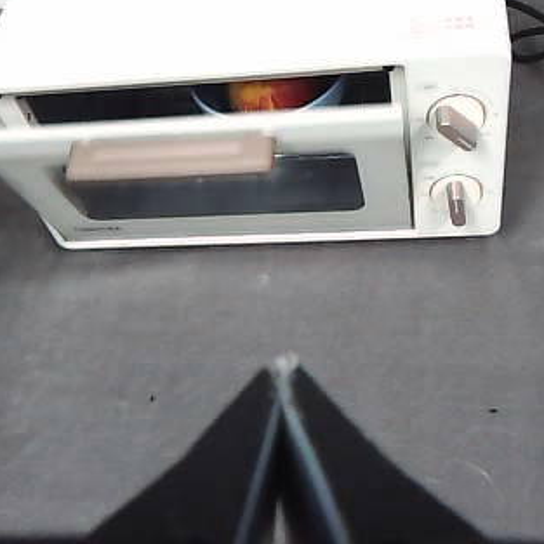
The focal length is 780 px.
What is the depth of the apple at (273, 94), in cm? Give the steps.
True size ≈ 6.0 cm
Edge pixels: (230, 98), (318, 91)
Size in the image = √((318 - 230)² + (98 - 91)²) = 88 px
Distance from the camera = focal length × true size / size in the image = 780 × 6.0 / 88 = 53.2 cm
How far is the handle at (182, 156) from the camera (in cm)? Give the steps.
True size ≈ 15.0 cm
Edge pixels: (66, 162), (274, 152)
Size in the image = √((274 - 66)² + (162 - 152)²) = 208 px
Distance from the camera = focal length × true size / size in the image = 780 × 15.0 / 208 = 56.2 cm
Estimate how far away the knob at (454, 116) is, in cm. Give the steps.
True size ≈ 3.3 cm
Edge pixels: (434, 106), (478, 128)
Size in the image = √((478 - 434)² + (128 - 106)²) = 49 px
Distance from the camera = focal length × true size / size in the image = 780 × 3.3 / 49 = 52.5 cm
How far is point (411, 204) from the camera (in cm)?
59.2
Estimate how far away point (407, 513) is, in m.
0.084
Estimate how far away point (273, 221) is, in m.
0.616
